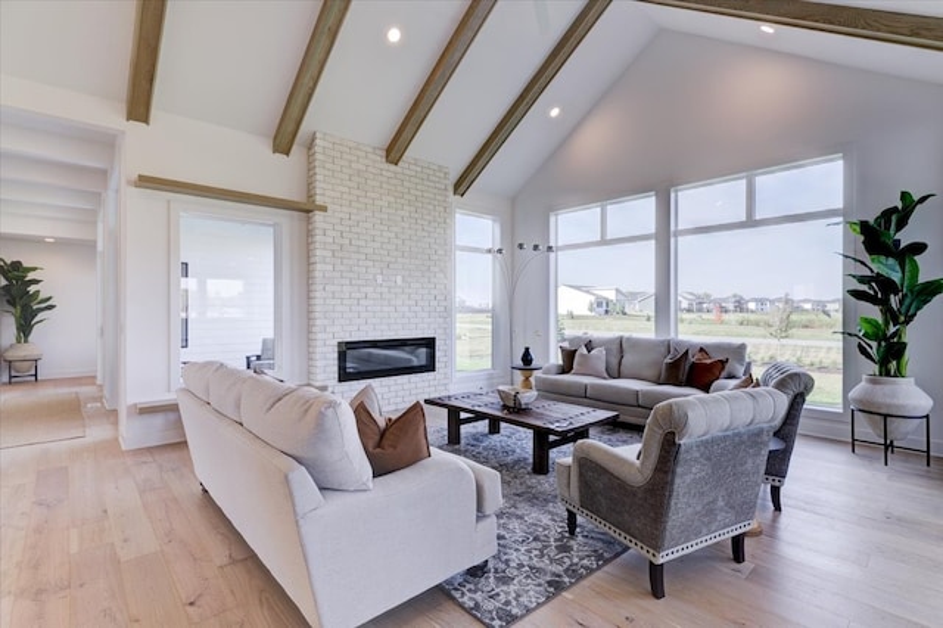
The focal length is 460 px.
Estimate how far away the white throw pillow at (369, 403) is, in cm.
230.5
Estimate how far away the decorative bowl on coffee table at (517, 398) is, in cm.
395.7
